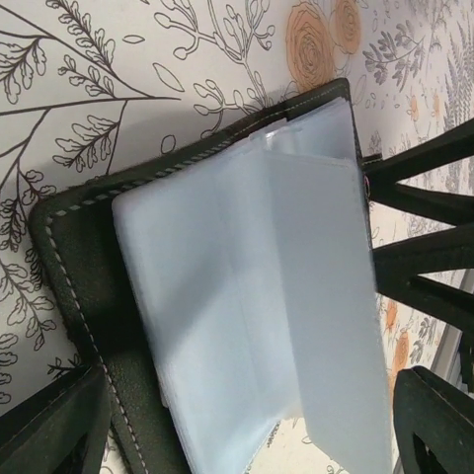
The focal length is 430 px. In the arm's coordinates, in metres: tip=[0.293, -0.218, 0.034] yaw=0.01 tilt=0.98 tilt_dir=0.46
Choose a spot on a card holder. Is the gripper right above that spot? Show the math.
Card holder: pixel (71, 219)
Where the gripper would land: (181, 368)
Error right in the image ≈ -0.028 m
Error up in the image ≈ 0.039 m
Image right, in the arm's axes = (cos(yaw), sin(yaw)) = (cos(0.01), sin(0.01)) = (1.000, 0.010)
Image up, in the arm's axes = (-sin(yaw), cos(yaw)) = (-0.010, 1.000)
Move = error right * image right + error up * image up = -0.028 * (1.000, 0.010) + 0.039 * (-0.010, 1.000) = (-0.028, 0.039) m
New position = tip + move = (0.293, -0.218) + (-0.028, 0.039) = (0.265, -0.179) m
Distance to move = sqrt((-0.028)^2 + 0.039^2) = 0.048 m
Lined up (within 0.02 m)? 0.048 >= 0.02, so no
